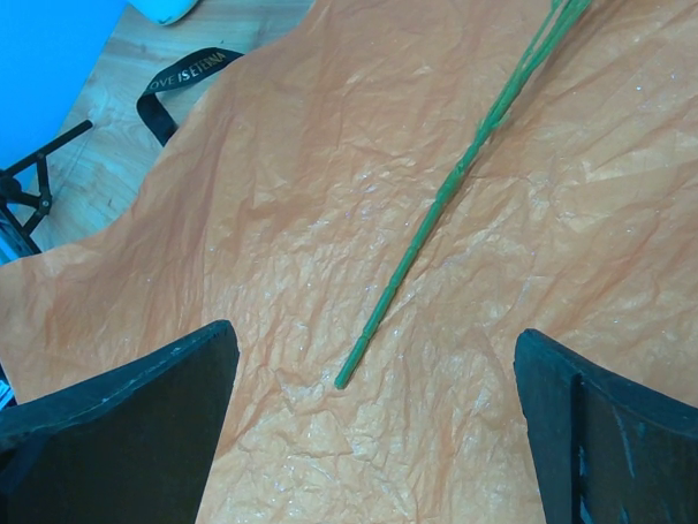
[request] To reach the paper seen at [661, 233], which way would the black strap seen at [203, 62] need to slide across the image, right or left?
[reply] Right.
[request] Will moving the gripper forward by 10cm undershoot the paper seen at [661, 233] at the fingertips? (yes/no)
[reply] No.
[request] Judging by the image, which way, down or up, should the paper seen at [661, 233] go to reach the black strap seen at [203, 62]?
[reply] Up.
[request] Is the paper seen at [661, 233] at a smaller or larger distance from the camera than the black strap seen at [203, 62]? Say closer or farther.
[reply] Closer.
